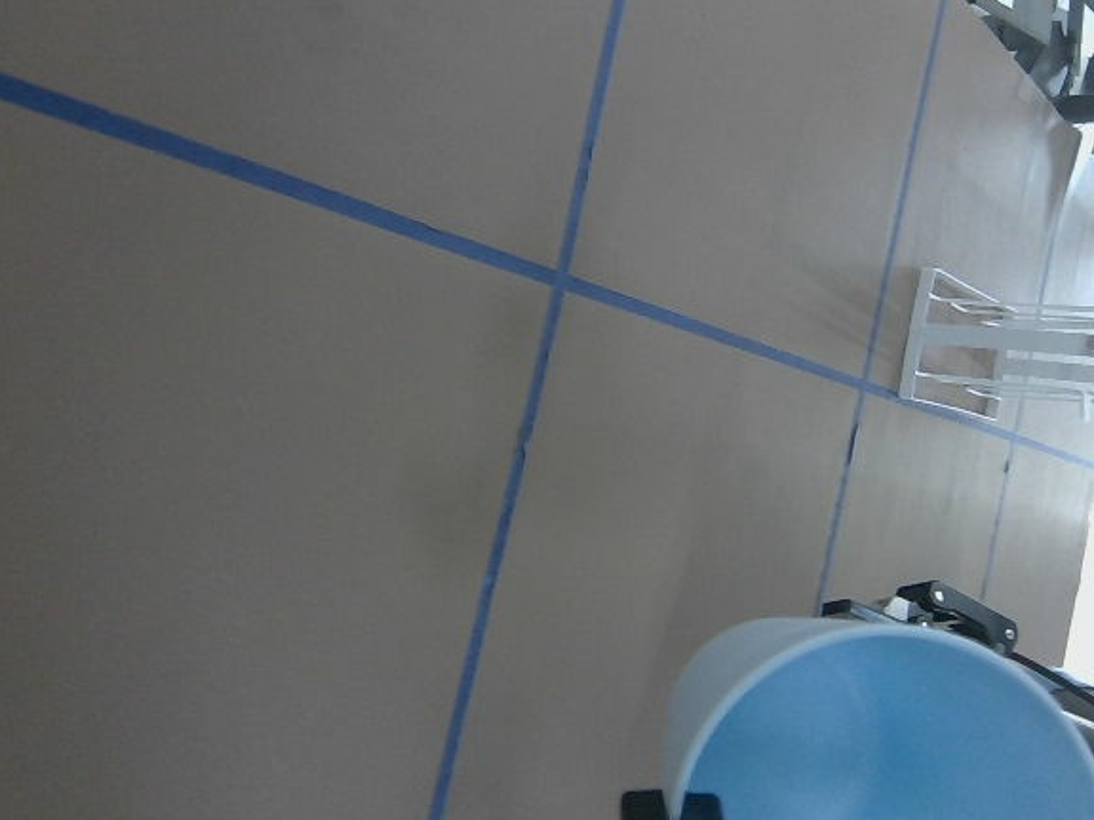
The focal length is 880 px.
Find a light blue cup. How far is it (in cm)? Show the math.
Position in the image: (956, 739)
Edges: (670, 719), (1064, 719)
Span in the image = 1064 - 670 = 394 px
True span ≈ 9.9 cm
Depth = focal length × true span / span in the image = 880 × 9.9 / 394 = 22.1 cm
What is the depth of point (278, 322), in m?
0.41
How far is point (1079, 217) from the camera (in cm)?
118.4
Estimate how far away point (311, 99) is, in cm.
41.2
